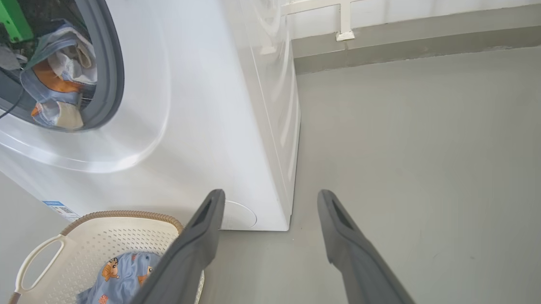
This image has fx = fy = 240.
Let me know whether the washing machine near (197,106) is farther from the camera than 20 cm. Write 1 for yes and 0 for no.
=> 1
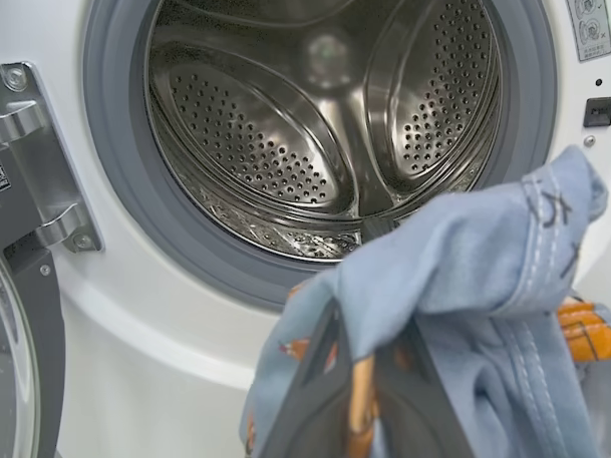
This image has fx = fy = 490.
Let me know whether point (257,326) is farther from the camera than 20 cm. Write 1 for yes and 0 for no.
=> 1
